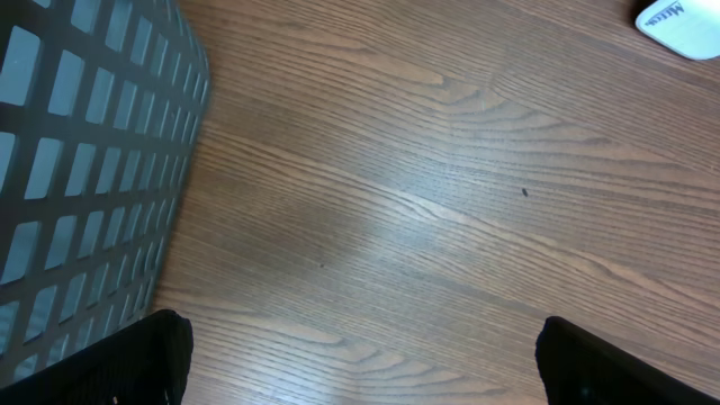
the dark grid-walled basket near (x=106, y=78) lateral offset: left by 12.6cm
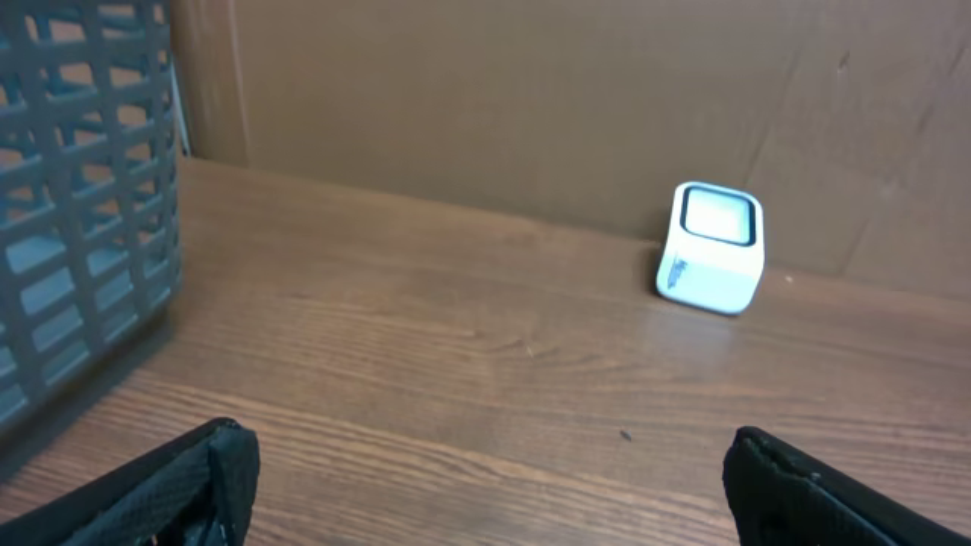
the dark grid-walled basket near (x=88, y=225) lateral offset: left by 20.8cm
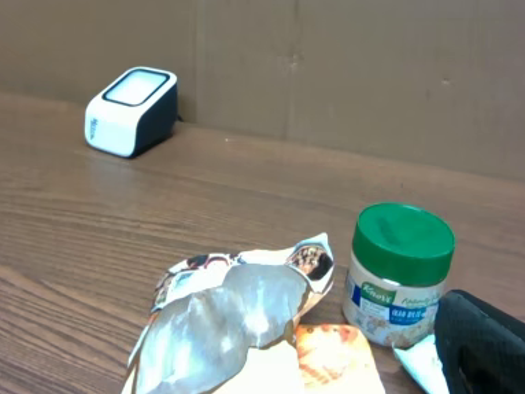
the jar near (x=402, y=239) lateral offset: right by 11.9cm
